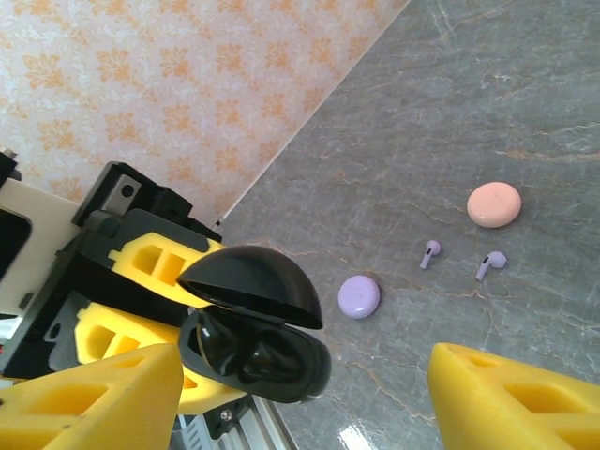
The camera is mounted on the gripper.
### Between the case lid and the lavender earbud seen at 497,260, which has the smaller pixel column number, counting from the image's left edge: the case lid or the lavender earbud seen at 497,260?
The case lid.

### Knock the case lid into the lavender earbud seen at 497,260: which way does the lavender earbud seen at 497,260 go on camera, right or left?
Right.

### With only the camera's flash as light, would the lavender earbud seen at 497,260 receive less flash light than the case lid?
Yes.

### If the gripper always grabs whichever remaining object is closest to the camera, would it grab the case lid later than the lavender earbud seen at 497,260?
No.

